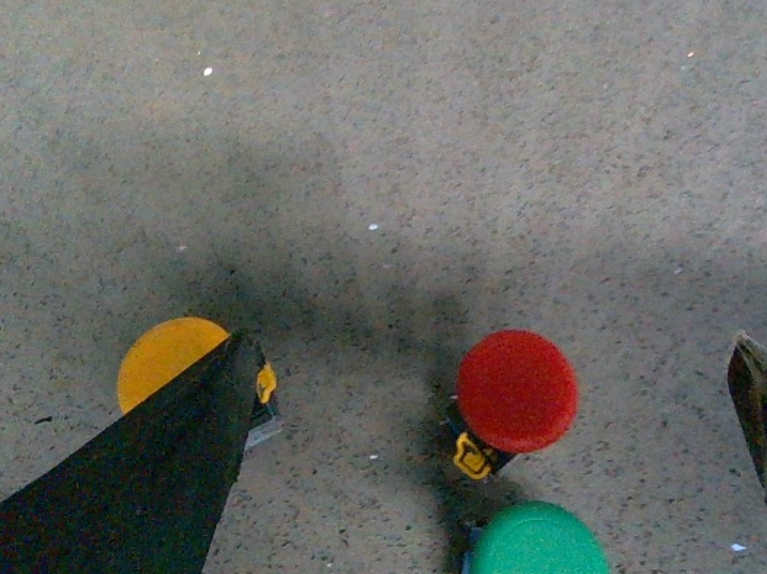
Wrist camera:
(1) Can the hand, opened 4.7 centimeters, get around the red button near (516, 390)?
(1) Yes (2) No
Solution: 1
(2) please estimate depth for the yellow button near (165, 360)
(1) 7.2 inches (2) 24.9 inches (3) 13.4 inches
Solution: 1
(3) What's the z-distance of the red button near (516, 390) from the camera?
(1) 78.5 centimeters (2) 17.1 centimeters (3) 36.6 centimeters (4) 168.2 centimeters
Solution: 2
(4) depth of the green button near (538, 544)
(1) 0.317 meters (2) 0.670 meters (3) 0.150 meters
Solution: 3
